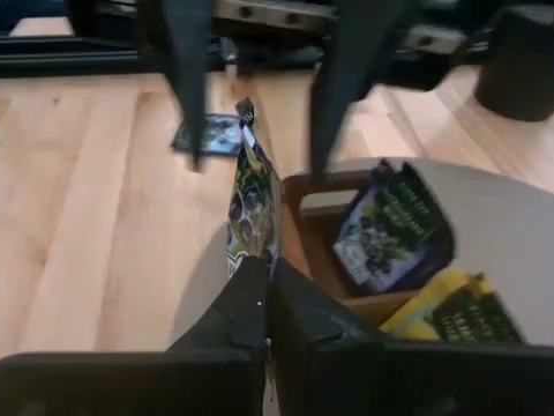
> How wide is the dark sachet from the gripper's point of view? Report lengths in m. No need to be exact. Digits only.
0.06
